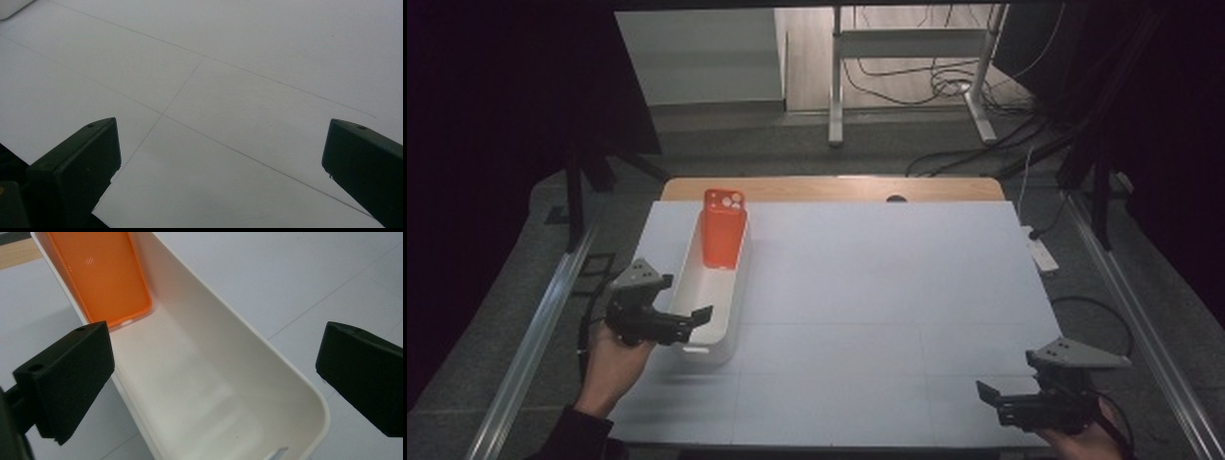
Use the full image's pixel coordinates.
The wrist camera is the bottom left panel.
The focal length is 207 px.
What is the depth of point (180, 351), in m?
0.234
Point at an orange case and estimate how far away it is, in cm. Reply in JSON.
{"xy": [100, 275], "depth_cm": 22.0}
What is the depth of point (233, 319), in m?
0.154
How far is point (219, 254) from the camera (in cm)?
33.9
